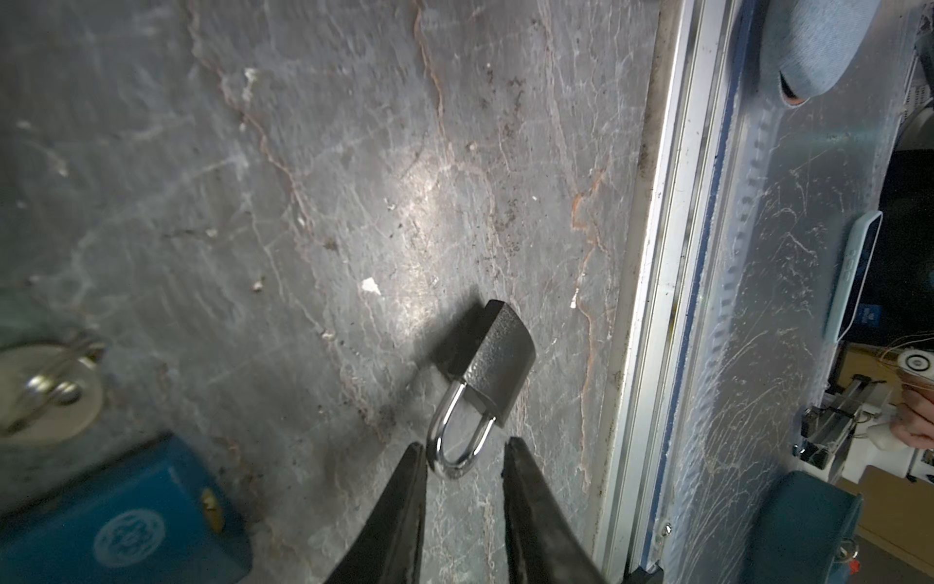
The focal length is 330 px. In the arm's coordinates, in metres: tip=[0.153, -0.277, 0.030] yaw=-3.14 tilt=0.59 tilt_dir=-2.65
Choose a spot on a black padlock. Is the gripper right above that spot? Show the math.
Black padlock: at (494, 359)
Going straight down, the gripper lands at: (450, 448)
Error right in the picture ≈ 0.017 m
Error up in the picture ≈ 0.023 m
Picture right, in the arm's axes = (cos(yaw), sin(yaw)) = (cos(-3.14), sin(-3.14)) = (-1.000, -0.002)
Picture up, in the arm's axes = (-sin(yaw), cos(yaw)) = (0.002, -1.000)
Move = error right × picture right + error up × picture up = 0.017 × (-1.000, -0.002) + 0.023 × (0.002, -1.000) = (-0.017, -0.023) m
Goal = tip + move = (0.153, -0.277) + (-0.017, -0.023) = (0.136, -0.300) m
Distance to move = √((-0.017)² + (-0.023)²) = 0.029 m
Lined up (within 0.02 m)? 0.029 ≥ 0.02, so no
